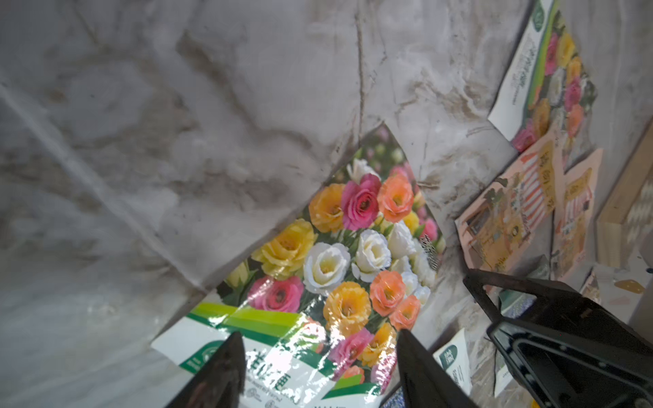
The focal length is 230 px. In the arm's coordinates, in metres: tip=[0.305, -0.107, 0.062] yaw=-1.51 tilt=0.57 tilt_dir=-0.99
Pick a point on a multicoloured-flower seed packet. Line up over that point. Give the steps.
Multicoloured-flower seed packet: pixel (320, 298)
Going straight down, the gripper lands at: (285, 291)
Gap right in the picture: about 0.023 m
Gap up in the picture: about -0.011 m
Picture right, in the arm's axes = (cos(yaw), sin(yaw)) = (cos(-1.51), sin(-1.51)) = (0.061, -0.998)
Picture up, in the arm's axes = (-sin(yaw), cos(yaw)) = (0.998, 0.061)
Move = gap right * picture right + gap up * picture up = 0.023 * (0.061, -0.998) + (-0.011) * (0.998, 0.061) = (-0.010, -0.024) m
New position = tip + move = (0.305, -0.107) + (-0.010, -0.024) = (0.295, -0.131) m
Distance to move = sqrt((-0.010)^2 + (-0.024)^2) = 0.026 m
Lined up to begin with (within 0.02 m)? 0.026 >= 0.02, so no
